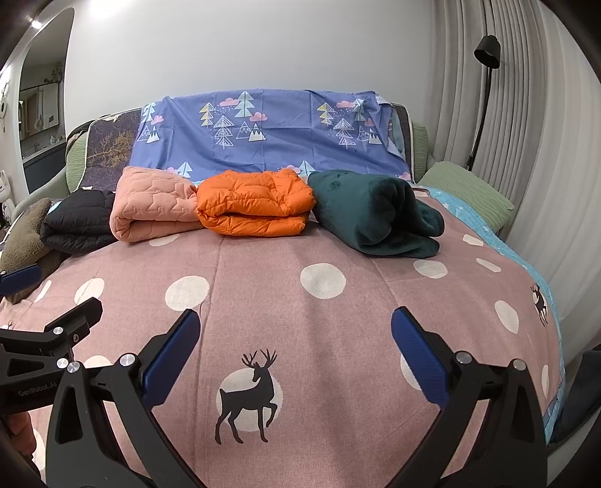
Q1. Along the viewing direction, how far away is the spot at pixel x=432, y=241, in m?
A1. Approximately 0.407 m.

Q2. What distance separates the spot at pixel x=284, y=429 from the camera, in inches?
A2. It's 6.5 in away.

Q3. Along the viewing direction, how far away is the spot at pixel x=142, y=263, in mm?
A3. The spot at pixel x=142, y=263 sits about 348 mm away.

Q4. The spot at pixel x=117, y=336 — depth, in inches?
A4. 8.8 in, roughly.

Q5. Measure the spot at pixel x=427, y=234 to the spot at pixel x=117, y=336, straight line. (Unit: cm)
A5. About 55.1 cm.

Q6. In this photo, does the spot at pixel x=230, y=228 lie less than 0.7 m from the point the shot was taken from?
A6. Yes

